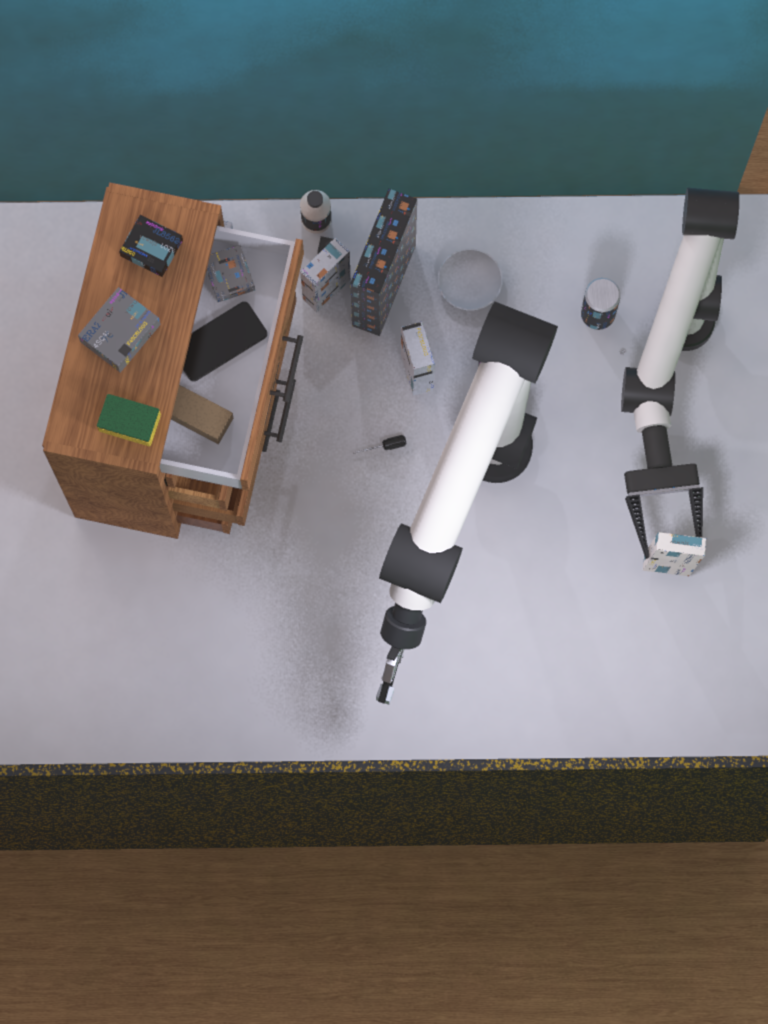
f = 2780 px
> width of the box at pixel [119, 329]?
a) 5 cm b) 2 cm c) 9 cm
c) 9 cm
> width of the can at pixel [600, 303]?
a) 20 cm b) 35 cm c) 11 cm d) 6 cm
d) 6 cm
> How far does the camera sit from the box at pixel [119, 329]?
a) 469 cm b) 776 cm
a) 469 cm
